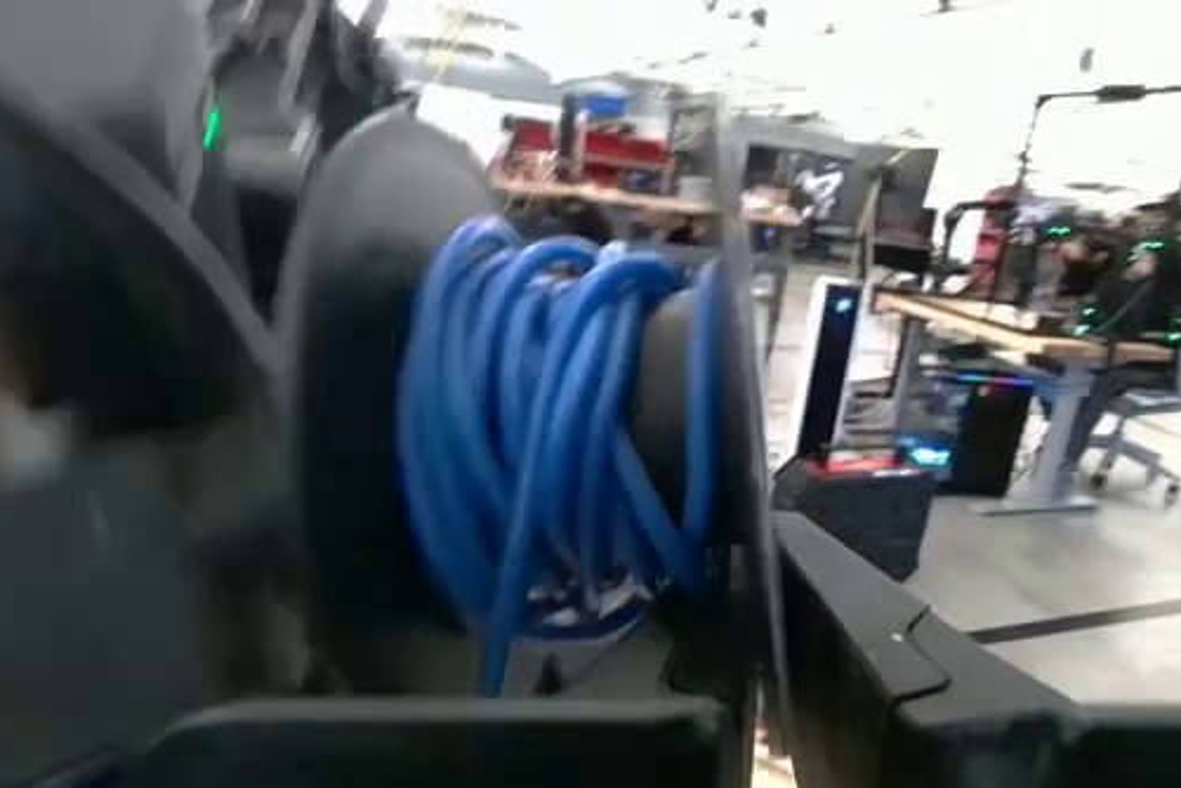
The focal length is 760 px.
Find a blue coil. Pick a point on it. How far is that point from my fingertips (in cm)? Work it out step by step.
Where the fingertips would meet: pixel (764, 546), depth ≈ 10.9 cm
Blue coil: pixel (555, 543), depth ≈ 9.2 cm
Forward = object depth - fingertip depth = 9.2 - 10.9 = -1.7 cm
Right of the fingertips ≈ -2.7 cm
Down from the fingertips ≈ -0.3 cm
Total distance = sqrt(forward^2 + right^2 + down^2) = sqrt((-1.7)^2 + (-2.7)^2 + (-0.3)^2) = 3.2 cm
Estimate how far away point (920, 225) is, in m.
3.694
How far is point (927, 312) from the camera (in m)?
3.253
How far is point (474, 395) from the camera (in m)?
0.094
